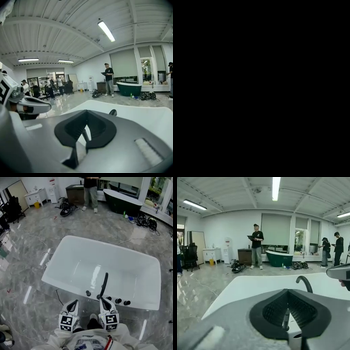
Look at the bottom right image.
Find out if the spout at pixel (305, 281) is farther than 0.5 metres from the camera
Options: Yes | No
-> No
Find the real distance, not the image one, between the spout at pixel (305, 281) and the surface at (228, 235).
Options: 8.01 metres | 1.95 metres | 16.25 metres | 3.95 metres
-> 3.95 metres
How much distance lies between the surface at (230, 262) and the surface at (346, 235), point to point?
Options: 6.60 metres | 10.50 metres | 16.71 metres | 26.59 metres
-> 6.60 metres
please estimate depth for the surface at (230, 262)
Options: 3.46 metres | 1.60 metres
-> 3.46 metres
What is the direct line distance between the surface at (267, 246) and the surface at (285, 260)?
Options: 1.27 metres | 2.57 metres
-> 1.27 metres
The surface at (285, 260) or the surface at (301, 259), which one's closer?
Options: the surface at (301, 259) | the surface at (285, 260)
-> the surface at (285, 260)
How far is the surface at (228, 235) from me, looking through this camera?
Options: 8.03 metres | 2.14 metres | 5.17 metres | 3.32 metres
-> 3.32 metres
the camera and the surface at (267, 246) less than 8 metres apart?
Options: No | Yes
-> Yes
